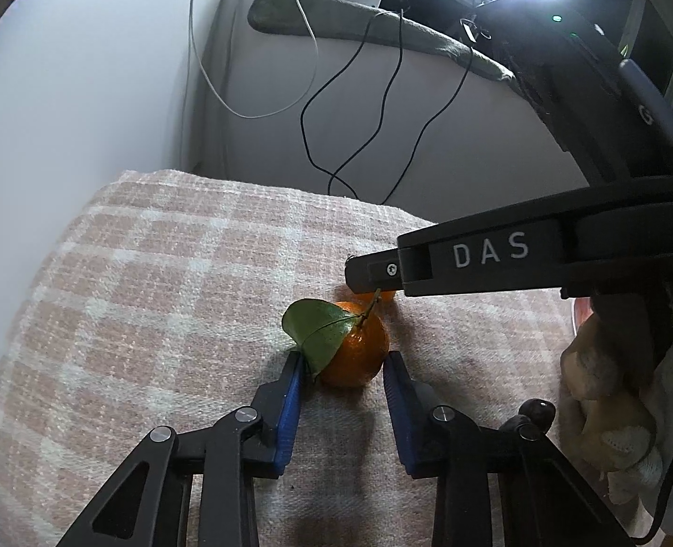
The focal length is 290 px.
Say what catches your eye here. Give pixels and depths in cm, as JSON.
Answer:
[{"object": "green leaf", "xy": [320, 332], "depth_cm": 11.1}, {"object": "checked cloth", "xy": [162, 302], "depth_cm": 12.8}, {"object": "tangerine", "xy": [358, 356], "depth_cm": 11.1}]

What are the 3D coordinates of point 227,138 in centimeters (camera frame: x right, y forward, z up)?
(-18.9, 43.9, 23.4)

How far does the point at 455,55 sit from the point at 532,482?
1.679ft

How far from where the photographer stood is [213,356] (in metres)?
0.118

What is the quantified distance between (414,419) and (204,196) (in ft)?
0.626

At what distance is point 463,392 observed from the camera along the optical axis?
13.9 cm

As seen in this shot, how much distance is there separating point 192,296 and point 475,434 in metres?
0.136

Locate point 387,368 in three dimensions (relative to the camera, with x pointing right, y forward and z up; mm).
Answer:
(20, 111, -38)

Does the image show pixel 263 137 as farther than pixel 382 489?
Yes

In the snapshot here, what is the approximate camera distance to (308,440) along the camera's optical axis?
105mm

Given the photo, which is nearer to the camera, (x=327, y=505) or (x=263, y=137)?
(x=327, y=505)

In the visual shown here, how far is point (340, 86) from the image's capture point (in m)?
0.375

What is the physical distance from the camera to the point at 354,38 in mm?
321

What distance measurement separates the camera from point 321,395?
121 mm

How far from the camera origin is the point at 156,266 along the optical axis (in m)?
0.140

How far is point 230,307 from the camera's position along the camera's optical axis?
0.138 metres

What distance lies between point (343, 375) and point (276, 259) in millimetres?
84

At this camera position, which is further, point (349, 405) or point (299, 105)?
point (299, 105)
